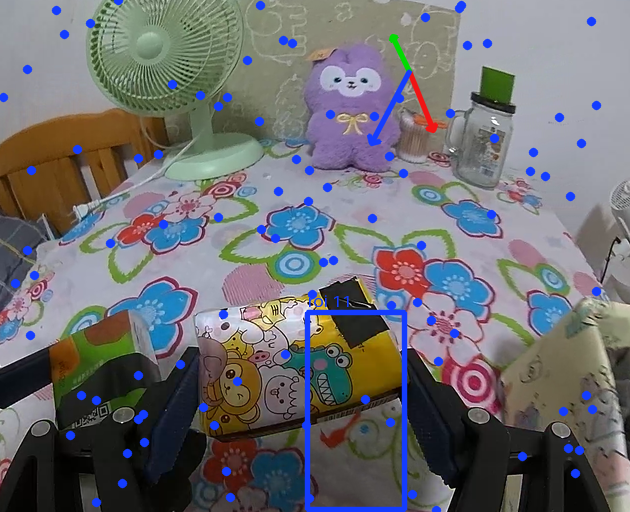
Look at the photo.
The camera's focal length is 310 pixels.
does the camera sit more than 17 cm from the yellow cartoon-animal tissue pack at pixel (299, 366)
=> no
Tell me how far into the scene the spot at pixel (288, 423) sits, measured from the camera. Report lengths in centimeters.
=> 9.2 cm
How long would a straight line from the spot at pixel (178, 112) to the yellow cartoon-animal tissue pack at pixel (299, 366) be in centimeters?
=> 39.2 cm
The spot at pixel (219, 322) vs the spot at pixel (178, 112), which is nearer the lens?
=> the spot at pixel (219, 322)
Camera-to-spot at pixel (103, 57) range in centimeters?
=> 27.3 cm
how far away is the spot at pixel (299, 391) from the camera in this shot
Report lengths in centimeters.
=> 9.6 cm
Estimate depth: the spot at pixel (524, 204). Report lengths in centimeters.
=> 40.1 cm
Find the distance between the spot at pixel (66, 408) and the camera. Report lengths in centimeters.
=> 8.8 cm
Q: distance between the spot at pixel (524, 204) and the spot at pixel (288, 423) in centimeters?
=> 47.9 cm
